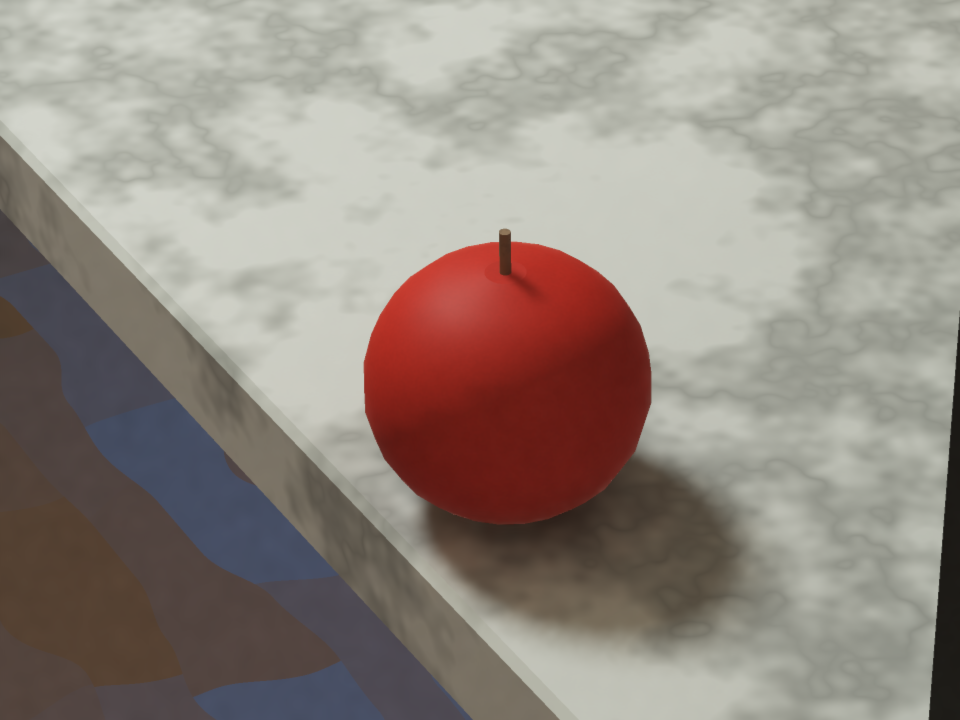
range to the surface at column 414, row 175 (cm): 85.8
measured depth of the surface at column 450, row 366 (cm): 70.8
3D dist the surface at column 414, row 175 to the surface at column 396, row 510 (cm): 13.6
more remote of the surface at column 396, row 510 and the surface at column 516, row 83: surface at column 516, row 83
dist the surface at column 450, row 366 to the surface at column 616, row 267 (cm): 12.3
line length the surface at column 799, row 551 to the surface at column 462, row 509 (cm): 7.3
